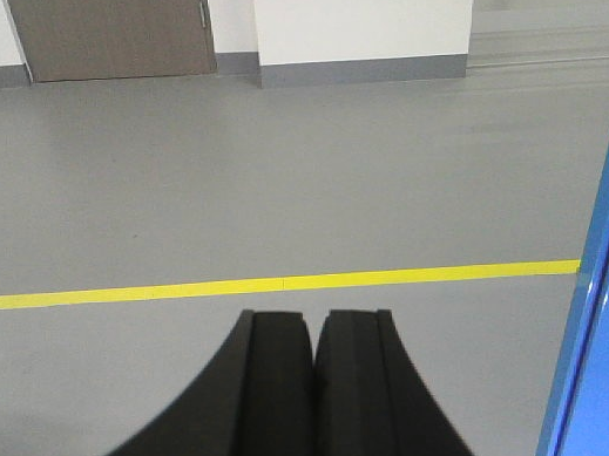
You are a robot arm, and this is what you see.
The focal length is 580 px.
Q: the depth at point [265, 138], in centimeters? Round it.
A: 230cm
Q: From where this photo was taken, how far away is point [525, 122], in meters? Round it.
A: 2.25m
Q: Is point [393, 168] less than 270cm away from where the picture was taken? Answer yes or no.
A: Yes
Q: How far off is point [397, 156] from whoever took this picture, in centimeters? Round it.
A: 210cm
